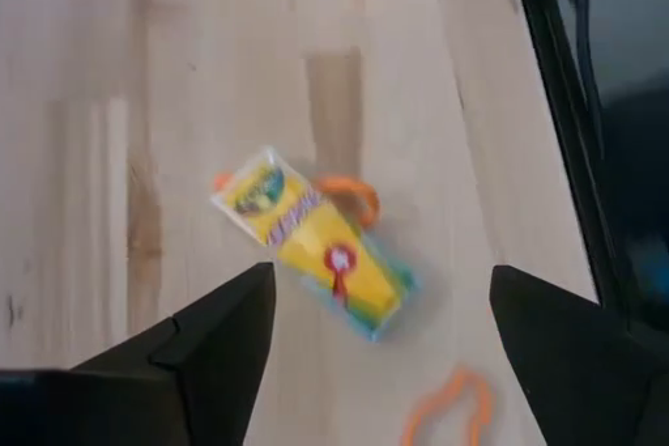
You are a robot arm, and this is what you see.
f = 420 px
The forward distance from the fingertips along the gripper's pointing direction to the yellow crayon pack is 80 mm.
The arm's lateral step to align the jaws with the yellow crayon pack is 24 mm left.
